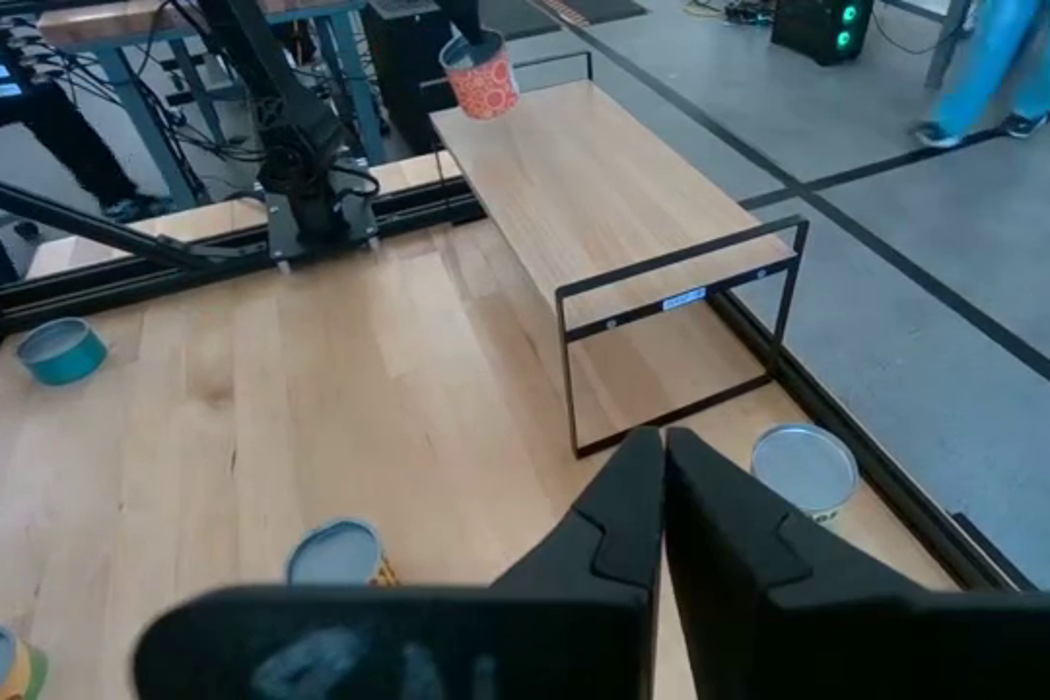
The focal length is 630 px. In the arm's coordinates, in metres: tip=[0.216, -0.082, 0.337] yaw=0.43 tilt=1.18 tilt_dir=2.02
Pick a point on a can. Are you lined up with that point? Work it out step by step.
Can: pixel (804, 473)
Going straight down, the gripper lands: below the picture
Gap right in the picture ~ 0.114 m
Gap up in the picture ~ 0.176 m
Picture right, in the arm's axes = (cos(yaw), sin(yaw)) = (cos(0.43), sin(0.43)) = (0.909, 0.417)
Picture up, in the arm's axes = (-sin(yaw), cos(yaw)) = (-0.417, 0.909)
Move = gap right * picture right + gap up * picture up = 0.114 * (0.909, 0.417) + 0.176 * (-0.417, 0.909) = (0.030, 0.208) m
Target = tip + move = (0.216, -0.082) + (0.030, 0.208) = (0.246, 0.126) m
Length of the move = sqrt(0.030**2 + 0.208**2) = 0.210 m
Lined up (within 0.02 m)? 0.210 >= 0.02, so no
